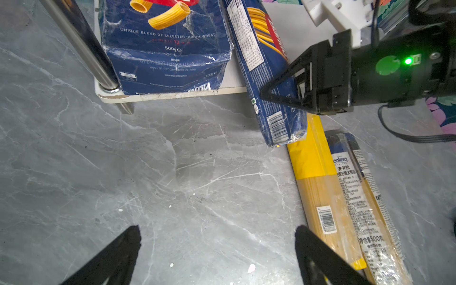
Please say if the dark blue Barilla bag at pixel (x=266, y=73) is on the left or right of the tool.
Right
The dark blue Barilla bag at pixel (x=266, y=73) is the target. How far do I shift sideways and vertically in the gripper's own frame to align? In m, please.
Right by 0.069 metres, up by 0.070 metres
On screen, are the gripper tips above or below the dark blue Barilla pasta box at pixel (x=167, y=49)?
Below
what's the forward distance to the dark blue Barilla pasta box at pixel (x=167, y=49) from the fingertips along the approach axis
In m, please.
Approx. 0.143 metres
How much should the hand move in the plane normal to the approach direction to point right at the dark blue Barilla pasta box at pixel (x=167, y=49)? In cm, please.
Left by 5.5 centimetres, up by 9.6 centimetres
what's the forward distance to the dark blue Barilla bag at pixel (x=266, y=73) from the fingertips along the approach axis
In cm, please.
Approx. 17.4 centimetres
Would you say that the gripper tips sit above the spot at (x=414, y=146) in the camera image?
No
